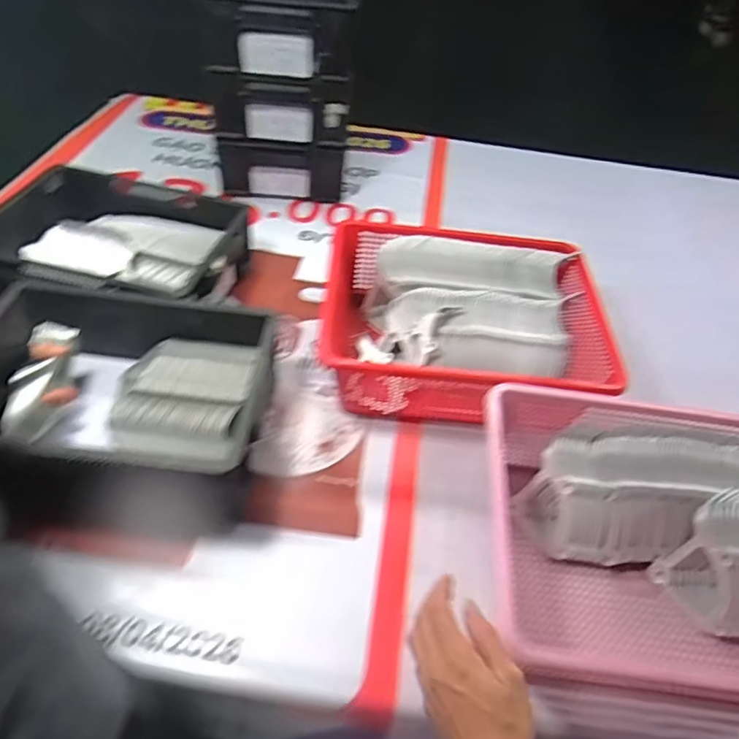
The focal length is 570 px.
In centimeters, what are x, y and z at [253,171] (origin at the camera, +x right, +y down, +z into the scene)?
(-22.4, -38.0, 108.7)

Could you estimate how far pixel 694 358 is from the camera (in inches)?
71.29

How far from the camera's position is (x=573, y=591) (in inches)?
24.76

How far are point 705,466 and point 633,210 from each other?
106.3cm

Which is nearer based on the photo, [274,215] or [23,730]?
[23,730]

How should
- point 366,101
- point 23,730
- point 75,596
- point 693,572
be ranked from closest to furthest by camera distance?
point 23,730 → point 75,596 → point 693,572 → point 366,101

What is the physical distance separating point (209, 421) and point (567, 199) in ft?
3.898

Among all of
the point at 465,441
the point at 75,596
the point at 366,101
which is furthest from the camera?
the point at 366,101

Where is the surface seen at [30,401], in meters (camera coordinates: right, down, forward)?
(-0.376, 0.035, 0.626)

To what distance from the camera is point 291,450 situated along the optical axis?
2.386ft

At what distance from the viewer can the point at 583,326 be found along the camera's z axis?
2.685 ft

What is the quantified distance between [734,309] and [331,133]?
139.1 cm

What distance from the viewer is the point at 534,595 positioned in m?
0.620

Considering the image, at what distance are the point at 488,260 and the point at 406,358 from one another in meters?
0.213

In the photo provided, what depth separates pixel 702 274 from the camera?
1667mm

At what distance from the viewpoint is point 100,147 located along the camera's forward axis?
4.044 feet

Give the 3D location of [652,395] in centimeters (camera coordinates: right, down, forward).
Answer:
(92.8, 8.5, 185.3)

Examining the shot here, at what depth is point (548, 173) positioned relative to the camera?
143.8 centimetres

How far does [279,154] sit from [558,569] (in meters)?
0.851

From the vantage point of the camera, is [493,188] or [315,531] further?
[493,188]

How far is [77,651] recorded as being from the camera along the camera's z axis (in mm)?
418

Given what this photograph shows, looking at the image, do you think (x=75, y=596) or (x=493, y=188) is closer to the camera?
(x=75, y=596)

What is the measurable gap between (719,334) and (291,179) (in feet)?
4.741
